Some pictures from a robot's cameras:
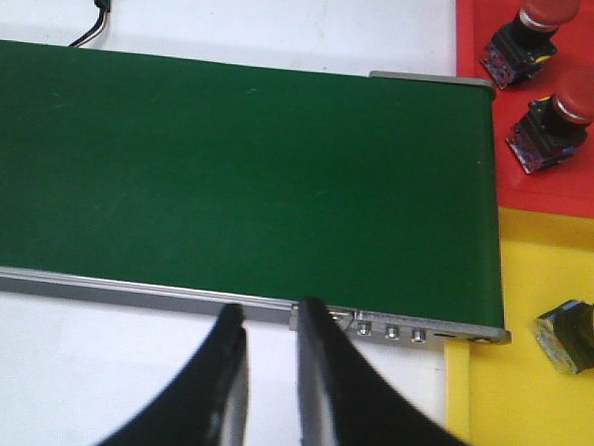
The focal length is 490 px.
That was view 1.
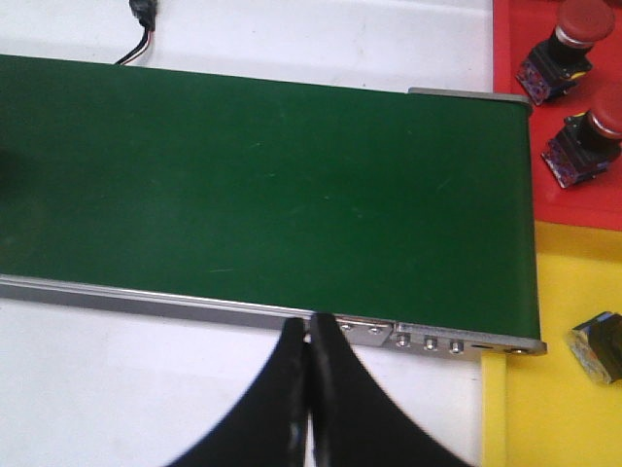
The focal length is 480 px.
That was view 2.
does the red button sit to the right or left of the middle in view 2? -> right
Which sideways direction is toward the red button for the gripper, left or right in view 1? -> right
